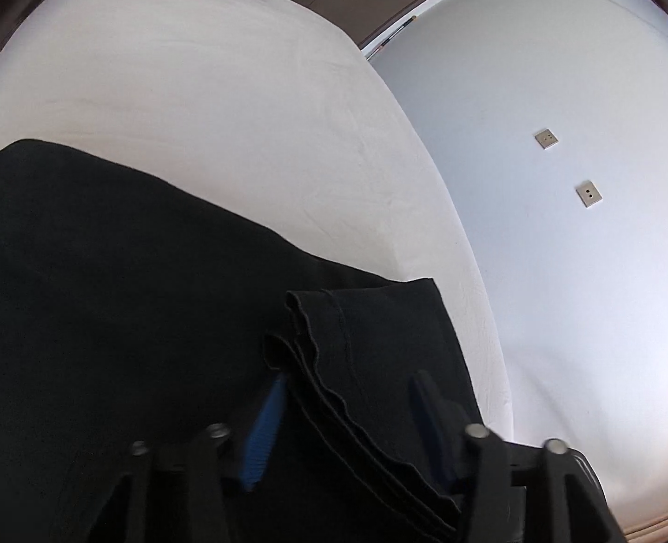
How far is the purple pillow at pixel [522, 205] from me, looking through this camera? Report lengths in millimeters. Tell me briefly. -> The camera can't see the purple pillow from here.
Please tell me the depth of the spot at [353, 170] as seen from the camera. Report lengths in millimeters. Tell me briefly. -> The range from the camera to the spot at [353, 170] is 267 mm.
